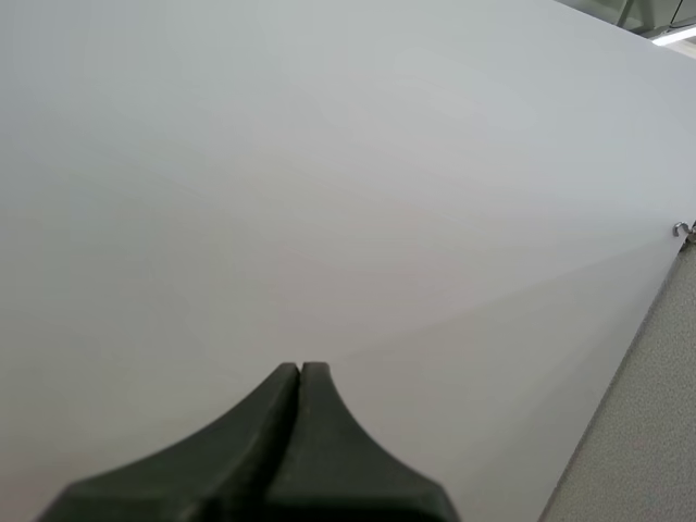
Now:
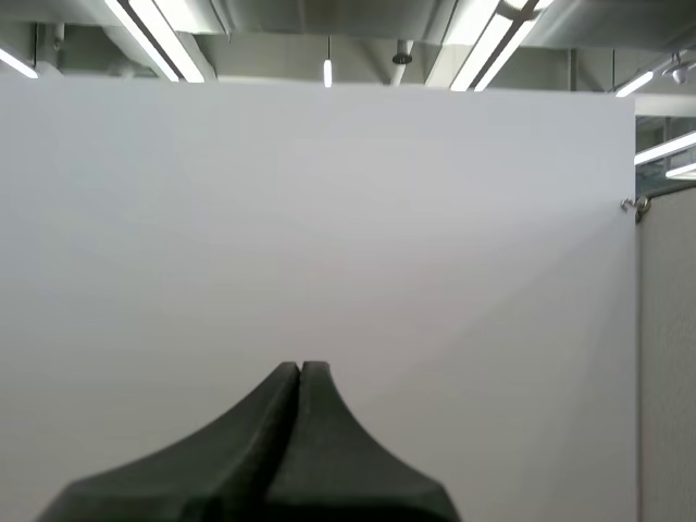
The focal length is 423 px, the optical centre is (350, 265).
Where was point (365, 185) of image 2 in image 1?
[374, 106]
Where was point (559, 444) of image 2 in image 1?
[493, 455]
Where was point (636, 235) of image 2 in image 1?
[673, 265]
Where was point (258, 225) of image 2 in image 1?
[209, 121]
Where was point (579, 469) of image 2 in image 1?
[502, 480]
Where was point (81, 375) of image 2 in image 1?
out of view
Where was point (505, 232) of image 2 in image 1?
[529, 221]
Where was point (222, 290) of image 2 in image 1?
[142, 199]
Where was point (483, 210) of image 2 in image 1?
[514, 186]
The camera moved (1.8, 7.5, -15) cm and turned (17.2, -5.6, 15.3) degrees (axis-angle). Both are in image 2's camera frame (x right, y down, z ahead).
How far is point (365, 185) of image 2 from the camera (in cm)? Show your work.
In image 1: (374, 106)
Lens distortion: small
Without the rotation = (374, 106) rotated by (-17.2, 5.6, -15.3) degrees = (389, 232)
Disparity in y = 232 − 185 = 47 px
Pixels from centre = 232 − 265 = -33 px
Depth = (focal length × move down − pixels from centre × move ahead) / disparity = (423 × 7.5 − (-33) × (-15)) / 47 = (3172.5 − 495) / 47 = 2677.5 / 47 = 57.0 cm
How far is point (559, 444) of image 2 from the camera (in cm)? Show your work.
In image 1: (493, 455)
Lens distortion: small
Without the rotation = (493, 455) rotated by (-17.2, 5.6, -15.3) degrees = (653, 584)
Disparity in y = 584 − 444 = 140 px
Pixels from centre = 584 − 265 = 319 px
Depth = (focal length × move down − pixels from centre × move ahead) / disparity = (423 × 7.5 − 319 × (-15)) / 140 = (3172.5 − (-4785)) / 140 = 7957.5 / 140 = 56.8 cm
